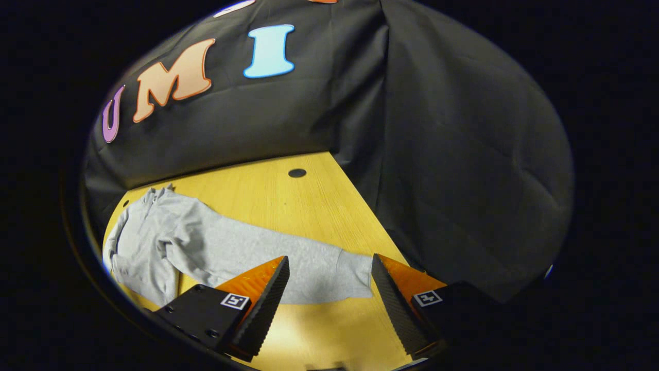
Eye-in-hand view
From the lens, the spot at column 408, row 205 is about 67.3 cm away.
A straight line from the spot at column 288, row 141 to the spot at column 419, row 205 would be 58.0 cm long.
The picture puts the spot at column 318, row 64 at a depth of 43.3 cm.
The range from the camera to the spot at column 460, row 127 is 36.4 cm.
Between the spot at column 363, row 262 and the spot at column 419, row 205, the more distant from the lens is the spot at column 419, row 205.
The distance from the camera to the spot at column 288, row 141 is 56.0 cm.
